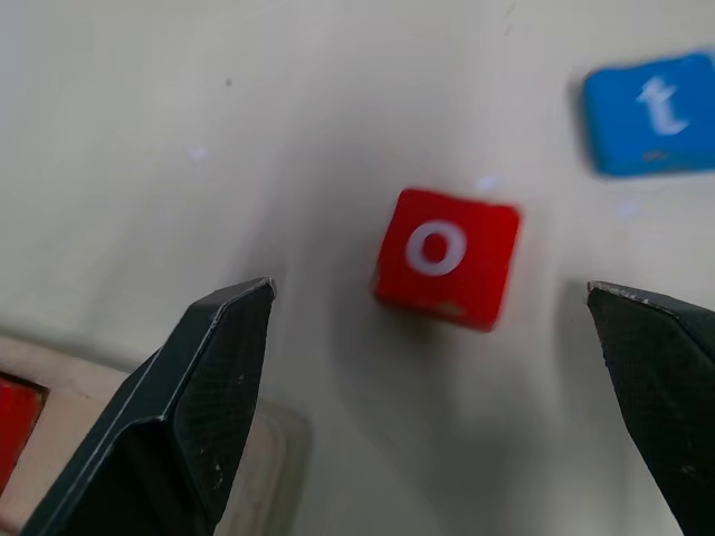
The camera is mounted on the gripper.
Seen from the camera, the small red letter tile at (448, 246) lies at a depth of 10.1 centimeters.
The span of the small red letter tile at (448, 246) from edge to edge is 2.9 centimeters.
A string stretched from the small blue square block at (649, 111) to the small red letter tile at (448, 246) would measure 6.1 centimeters.
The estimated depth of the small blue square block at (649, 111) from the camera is 10.6 centimeters.
